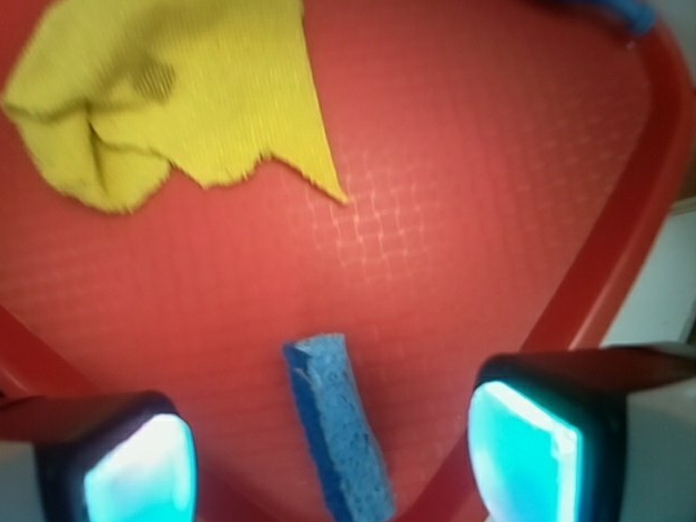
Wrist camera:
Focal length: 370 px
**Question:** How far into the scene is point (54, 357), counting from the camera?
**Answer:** 13.4 cm

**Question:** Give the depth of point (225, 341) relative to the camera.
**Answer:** 14.2 cm

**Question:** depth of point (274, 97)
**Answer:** 14.2 cm

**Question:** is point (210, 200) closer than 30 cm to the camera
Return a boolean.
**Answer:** True

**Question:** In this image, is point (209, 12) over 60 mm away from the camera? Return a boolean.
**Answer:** True

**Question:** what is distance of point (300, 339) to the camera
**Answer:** 14.4 cm

